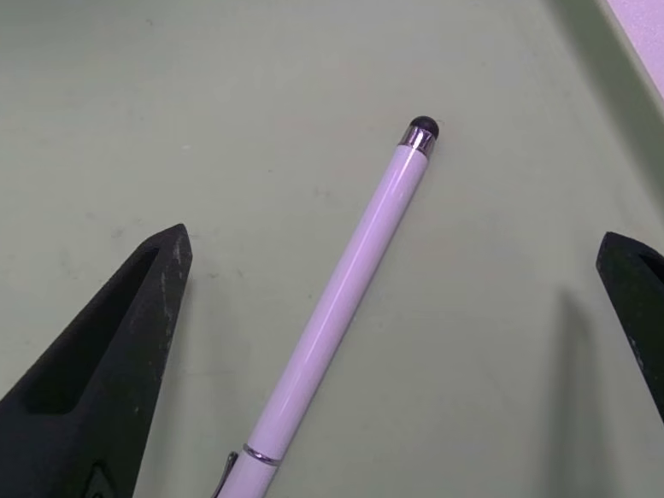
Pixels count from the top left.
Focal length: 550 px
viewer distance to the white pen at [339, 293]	13.2 cm.
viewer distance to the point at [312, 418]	13.2 cm.
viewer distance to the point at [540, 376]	13.4 cm.
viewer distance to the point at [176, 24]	15.4 cm.
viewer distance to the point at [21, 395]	7.7 cm.
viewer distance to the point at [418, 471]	13.0 cm.
